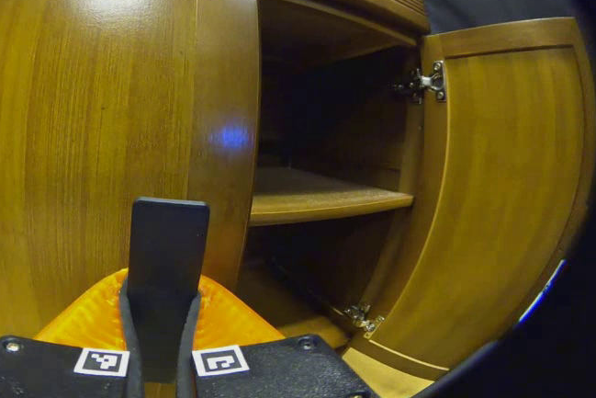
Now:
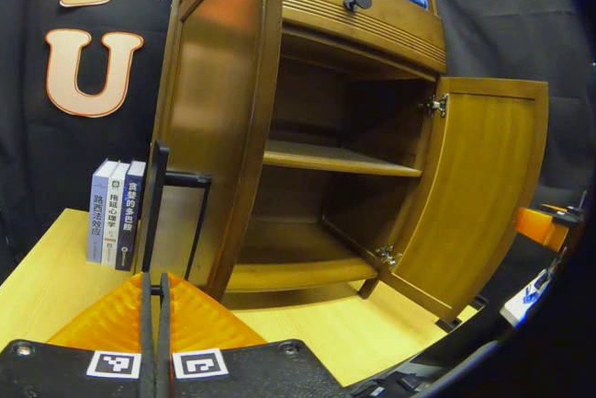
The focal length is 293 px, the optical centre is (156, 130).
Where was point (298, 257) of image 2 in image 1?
hidden
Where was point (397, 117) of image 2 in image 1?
[363, 113]
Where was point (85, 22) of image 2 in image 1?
out of view
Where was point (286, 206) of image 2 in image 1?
hidden
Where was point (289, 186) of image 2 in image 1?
hidden
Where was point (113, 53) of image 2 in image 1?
out of view
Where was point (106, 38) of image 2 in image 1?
out of view
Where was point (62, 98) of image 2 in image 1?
out of view
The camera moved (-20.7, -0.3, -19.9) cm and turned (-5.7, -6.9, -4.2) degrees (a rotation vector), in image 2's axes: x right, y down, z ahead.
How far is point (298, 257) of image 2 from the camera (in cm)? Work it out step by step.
In image 1: hidden, so can't triangulate
Depth by eye ≈ 59.5 cm
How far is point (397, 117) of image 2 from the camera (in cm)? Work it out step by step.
In image 1: (363, 113)
Lens distortion: too large to triangulate
Depth by eye ≈ 52.2 cm
